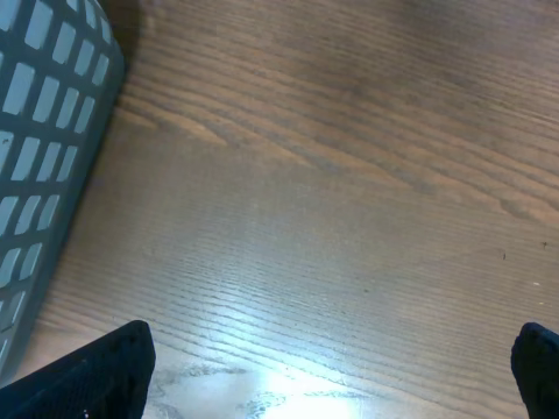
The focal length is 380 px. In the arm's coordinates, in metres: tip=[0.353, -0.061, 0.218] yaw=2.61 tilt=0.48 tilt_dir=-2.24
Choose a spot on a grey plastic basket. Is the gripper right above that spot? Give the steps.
Grey plastic basket: pixel (40, 63)
Going straight down, the gripper lands at: (310, 253)
Gap right in the picture ≈ -0.149 m
Gap up in the picture ≈ 0.114 m
Picture right, in the arm's axes = (cos(yaw), sin(yaw)) = (cos(2.61), sin(2.61)) = (-0.862, 0.507)
Picture up, in the arm's axes = (-sin(yaw), cos(yaw)) = (-0.507, -0.862)
Move = gap right · picture right + gap up · picture up = -0.149 · (-0.862, 0.507) + 0.114 · (-0.507, -0.862) = (0.071, -0.174) m
Goal = tip + move = (0.353, -0.061) + (0.071, -0.174) = (0.424, -0.235) m
Length of the move = √(0.071² + (-0.174)²) = 0.188 m
Lined up (within 0.02 m)? 0.188 ≥ 0.02, so no
